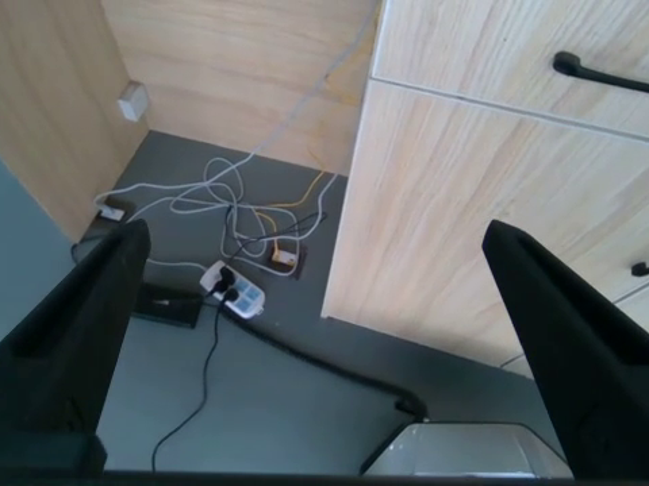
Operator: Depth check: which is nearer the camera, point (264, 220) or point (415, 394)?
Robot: point (415, 394)
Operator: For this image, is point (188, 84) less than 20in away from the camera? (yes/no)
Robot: No
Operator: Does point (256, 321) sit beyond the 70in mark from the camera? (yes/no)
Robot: No
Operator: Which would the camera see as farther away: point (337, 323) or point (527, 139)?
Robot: point (337, 323)
